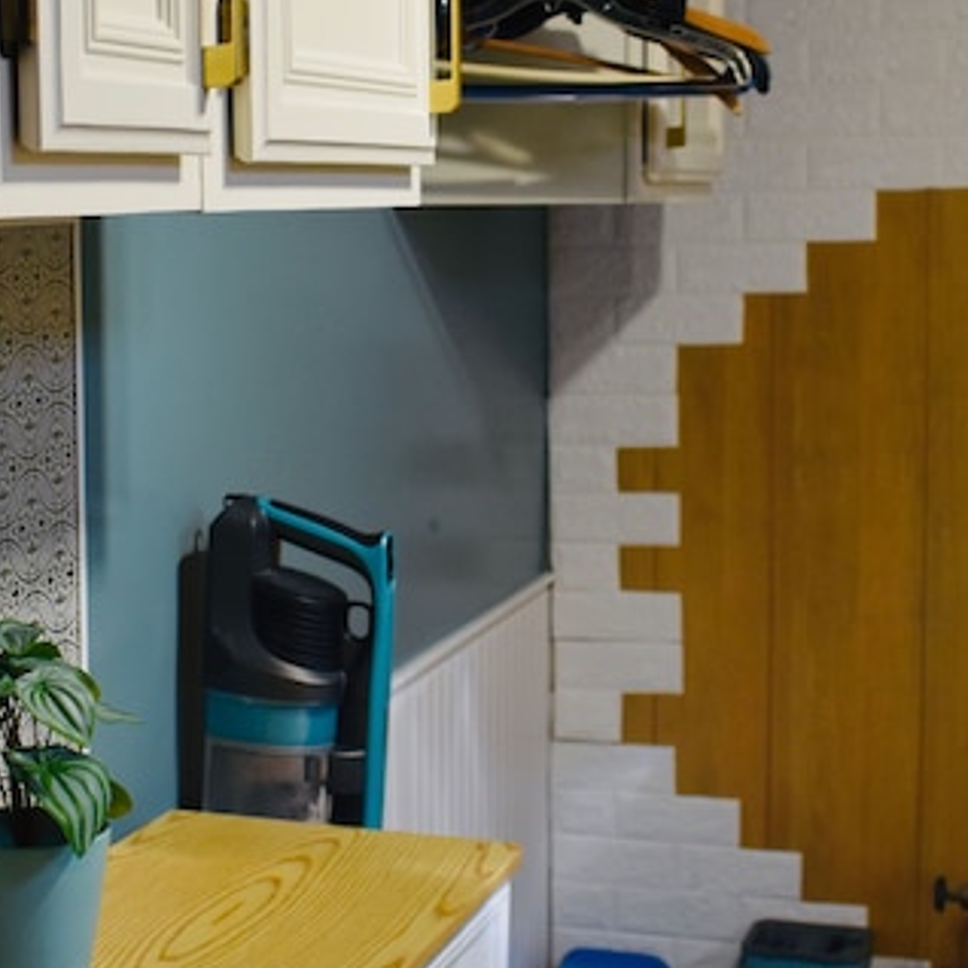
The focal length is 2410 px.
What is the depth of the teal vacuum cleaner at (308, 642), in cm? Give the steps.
Opposite edges: (299, 507), (289, 819)
True span ≈ 31.0 cm
Span in pixels = √((299 - 289)² + (819 - 507)²) = 312 px
Distance from the camera = focal length × true span / span in pixels = 2410 × 31.0 / 312 = 239.5 cm
